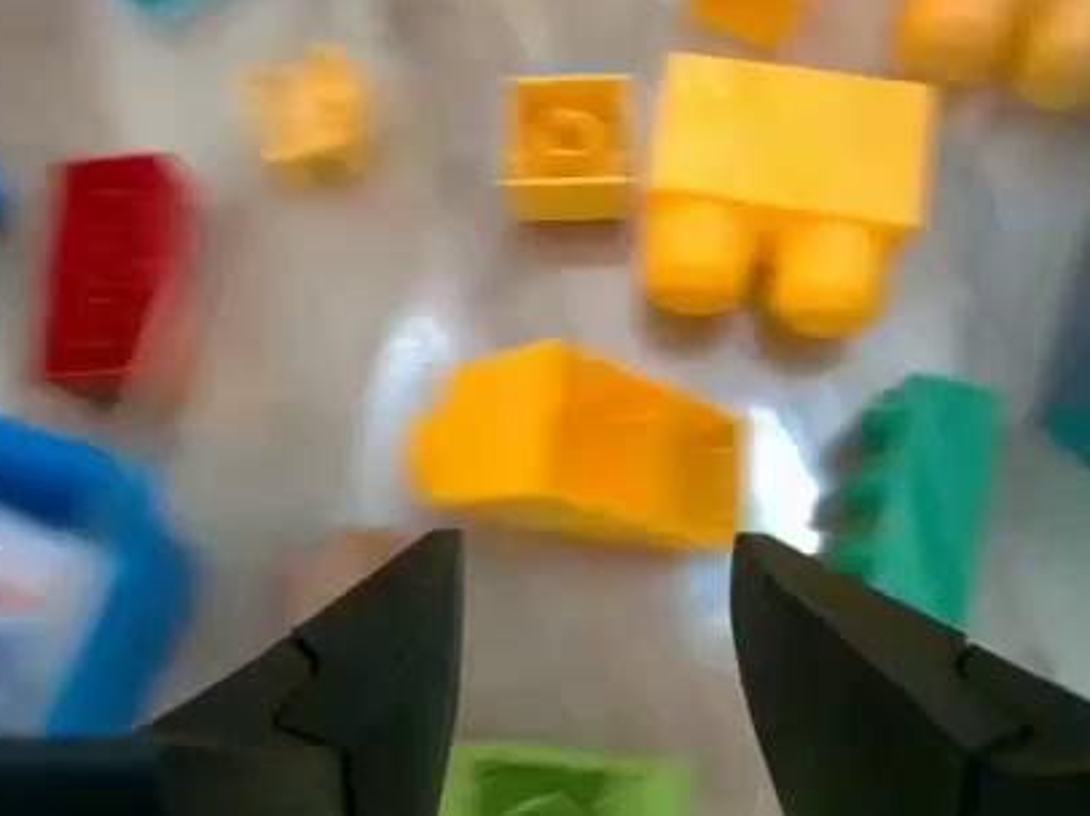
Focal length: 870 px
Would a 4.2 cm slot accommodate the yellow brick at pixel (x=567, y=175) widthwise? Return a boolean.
True

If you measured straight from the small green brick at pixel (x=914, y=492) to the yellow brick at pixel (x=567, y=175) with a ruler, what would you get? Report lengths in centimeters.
11.5

